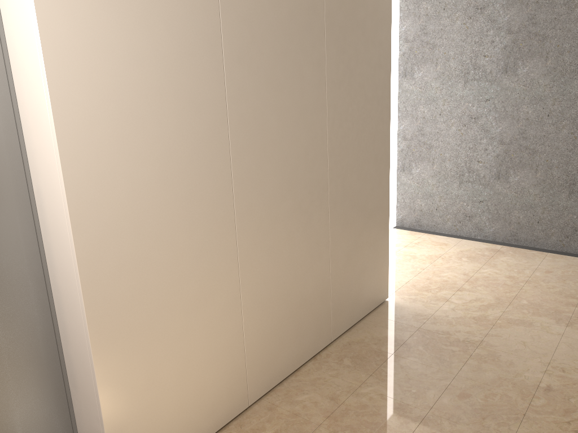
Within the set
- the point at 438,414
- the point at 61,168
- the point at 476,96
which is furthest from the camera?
the point at 476,96

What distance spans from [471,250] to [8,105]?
4184 mm

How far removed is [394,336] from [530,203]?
2346 mm

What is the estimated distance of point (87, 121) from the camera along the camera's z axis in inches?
67.6

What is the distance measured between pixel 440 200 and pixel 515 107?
3.86 ft

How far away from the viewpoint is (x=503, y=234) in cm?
499

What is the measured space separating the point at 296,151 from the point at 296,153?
0.04 ft

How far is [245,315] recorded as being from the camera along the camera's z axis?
2.52 m

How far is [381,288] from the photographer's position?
374cm

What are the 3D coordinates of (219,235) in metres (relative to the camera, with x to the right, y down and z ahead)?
(-0.32, 0.09, 2.30)

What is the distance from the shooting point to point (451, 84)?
4.95 metres

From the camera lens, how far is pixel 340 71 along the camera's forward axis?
2.91 m

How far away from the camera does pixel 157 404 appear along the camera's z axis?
214 cm

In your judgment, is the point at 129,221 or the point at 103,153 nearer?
the point at 103,153

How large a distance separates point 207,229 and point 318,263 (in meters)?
0.96

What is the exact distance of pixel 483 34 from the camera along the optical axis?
4.66m

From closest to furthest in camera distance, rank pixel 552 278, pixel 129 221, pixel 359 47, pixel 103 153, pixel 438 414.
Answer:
pixel 103 153, pixel 129 221, pixel 438 414, pixel 359 47, pixel 552 278

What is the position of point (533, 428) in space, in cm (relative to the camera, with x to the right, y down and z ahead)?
(118, 102, 241)

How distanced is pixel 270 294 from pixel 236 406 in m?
0.59

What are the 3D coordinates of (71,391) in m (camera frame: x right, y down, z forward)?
(-0.89, 0.72, 2.04)

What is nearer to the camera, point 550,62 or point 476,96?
point 550,62

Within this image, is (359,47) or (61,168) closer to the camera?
(61,168)

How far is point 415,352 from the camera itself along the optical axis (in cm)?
311
